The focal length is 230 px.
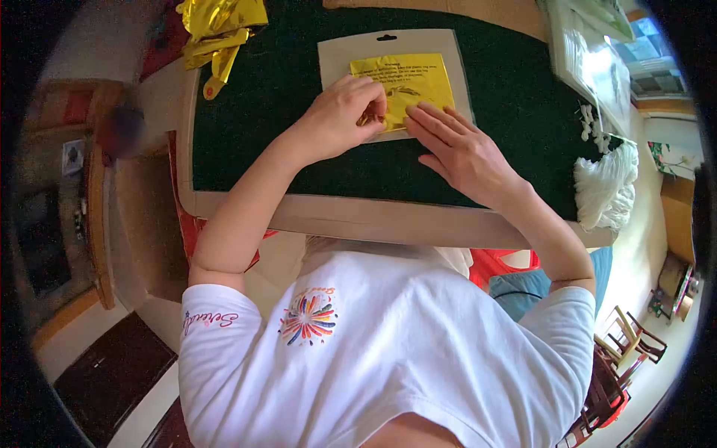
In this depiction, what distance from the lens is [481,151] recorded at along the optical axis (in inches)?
8.57

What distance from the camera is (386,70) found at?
9.71 inches

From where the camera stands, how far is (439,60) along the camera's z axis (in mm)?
234

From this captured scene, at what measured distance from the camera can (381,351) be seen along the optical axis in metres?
0.187

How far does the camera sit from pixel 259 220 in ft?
0.805

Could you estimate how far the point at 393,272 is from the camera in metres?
0.273

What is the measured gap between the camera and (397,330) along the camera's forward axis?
0.208 metres

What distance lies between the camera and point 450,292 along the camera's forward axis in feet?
0.797

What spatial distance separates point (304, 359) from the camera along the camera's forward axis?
168mm

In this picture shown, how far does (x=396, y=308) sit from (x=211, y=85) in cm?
42.5

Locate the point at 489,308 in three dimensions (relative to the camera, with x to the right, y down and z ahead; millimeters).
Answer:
(151, 102, 224)

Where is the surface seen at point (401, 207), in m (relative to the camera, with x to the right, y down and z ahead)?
(0.054, -0.018, 0.299)

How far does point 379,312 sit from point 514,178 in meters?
0.209

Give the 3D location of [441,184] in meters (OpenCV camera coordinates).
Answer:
(0.103, -0.047, 0.277)
